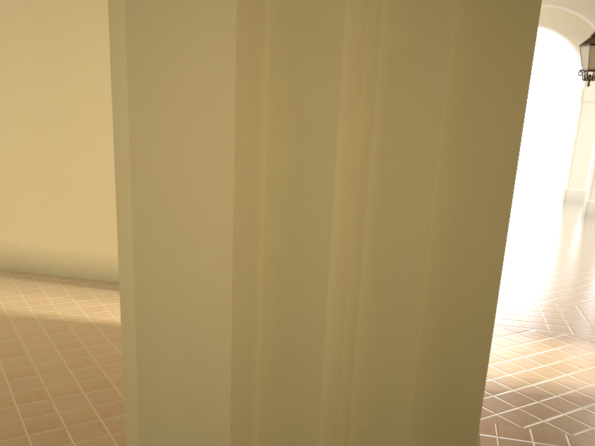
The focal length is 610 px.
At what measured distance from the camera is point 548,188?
91.8 ft

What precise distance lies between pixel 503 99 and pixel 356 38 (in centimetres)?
161

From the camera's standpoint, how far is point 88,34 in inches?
356

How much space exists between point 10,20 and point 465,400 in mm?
8522

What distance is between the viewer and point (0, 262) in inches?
394

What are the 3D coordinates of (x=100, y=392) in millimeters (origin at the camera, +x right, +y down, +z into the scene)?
(-1887, 1614, 5702)

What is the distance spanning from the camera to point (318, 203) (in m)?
2.23

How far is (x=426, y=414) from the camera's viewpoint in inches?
161

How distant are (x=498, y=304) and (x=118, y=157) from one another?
26.3ft

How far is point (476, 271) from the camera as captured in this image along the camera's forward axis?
3.87 m

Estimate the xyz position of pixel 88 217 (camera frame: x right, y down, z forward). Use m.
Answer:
(-3.22, -0.09, 9.52)

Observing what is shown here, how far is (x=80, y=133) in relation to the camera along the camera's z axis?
9.32 m

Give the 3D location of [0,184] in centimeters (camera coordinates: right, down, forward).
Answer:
(-469, -59, 978)

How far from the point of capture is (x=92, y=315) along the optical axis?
7922 mm

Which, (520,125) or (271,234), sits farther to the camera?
(520,125)

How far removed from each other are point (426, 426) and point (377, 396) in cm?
121

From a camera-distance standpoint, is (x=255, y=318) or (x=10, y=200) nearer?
(x=255, y=318)

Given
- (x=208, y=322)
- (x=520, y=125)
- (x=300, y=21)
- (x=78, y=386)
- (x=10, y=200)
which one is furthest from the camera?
(x=10, y=200)

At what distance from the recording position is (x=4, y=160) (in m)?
9.70

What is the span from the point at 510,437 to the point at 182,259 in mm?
4279

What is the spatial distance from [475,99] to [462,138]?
229 mm

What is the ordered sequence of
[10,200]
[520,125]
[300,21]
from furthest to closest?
[10,200], [520,125], [300,21]

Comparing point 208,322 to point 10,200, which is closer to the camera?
point 208,322
